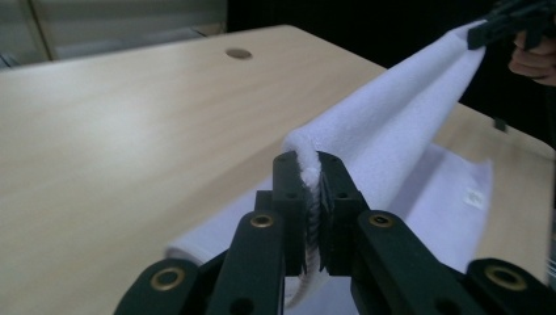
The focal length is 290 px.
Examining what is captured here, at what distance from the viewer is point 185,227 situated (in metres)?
0.244

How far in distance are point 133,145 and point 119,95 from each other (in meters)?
0.104

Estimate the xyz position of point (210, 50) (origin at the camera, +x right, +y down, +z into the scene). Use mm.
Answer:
(-123, -194, 515)

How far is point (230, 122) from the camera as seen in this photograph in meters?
0.368

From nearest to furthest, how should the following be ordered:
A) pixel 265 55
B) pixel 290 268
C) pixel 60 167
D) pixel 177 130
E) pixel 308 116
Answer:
pixel 290 268 < pixel 60 167 < pixel 177 130 < pixel 308 116 < pixel 265 55

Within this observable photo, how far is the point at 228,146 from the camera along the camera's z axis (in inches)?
13.10

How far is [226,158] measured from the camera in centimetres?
31.7

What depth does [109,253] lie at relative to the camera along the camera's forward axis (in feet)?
0.707

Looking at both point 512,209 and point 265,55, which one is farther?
point 265,55

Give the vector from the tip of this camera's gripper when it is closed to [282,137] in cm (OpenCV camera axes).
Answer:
(-0.4, -3.4, 25.1)

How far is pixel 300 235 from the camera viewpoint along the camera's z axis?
0.258 ft

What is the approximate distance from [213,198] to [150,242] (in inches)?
2.61

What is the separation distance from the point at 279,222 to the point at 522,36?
1.328ft

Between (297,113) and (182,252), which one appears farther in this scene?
(297,113)

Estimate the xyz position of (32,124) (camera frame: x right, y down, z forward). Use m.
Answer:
(-0.263, -0.036, 0.301)

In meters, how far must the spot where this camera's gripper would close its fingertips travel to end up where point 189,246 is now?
0.158

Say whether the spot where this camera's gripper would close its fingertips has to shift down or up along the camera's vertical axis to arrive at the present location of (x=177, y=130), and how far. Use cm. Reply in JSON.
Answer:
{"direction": "up", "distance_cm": 4.0}

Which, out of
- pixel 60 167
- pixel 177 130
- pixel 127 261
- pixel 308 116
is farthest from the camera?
pixel 308 116

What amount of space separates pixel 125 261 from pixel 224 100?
25.2cm

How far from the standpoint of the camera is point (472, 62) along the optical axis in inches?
11.66

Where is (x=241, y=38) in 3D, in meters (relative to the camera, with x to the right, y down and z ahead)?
(-0.075, -0.246, 0.587)

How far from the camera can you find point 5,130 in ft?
0.944

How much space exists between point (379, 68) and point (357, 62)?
0.050m

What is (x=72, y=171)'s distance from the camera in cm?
26.6

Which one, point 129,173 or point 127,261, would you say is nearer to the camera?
point 127,261

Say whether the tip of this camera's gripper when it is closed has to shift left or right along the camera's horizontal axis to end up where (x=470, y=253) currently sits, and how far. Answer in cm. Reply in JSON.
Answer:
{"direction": "right", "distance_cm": 17.9}

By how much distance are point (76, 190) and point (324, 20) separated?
1.078m
